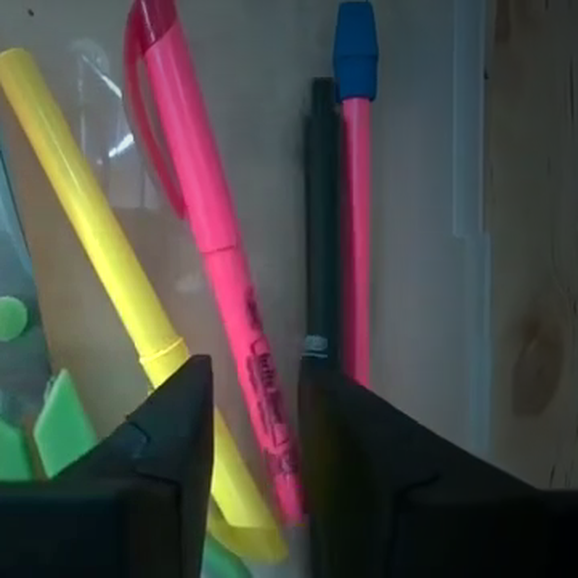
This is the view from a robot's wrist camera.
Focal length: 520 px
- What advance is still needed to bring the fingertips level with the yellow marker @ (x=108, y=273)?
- Approximately 1.8 cm
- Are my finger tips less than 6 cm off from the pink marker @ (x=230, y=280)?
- Yes
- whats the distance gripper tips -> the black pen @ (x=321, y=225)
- Approximately 4.6 cm
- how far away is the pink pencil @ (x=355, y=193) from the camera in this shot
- Approximately 13.4 cm
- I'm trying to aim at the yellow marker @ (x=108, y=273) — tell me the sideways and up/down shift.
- Left by 3.5 cm, up by 1.9 cm
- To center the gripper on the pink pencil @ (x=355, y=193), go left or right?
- Right
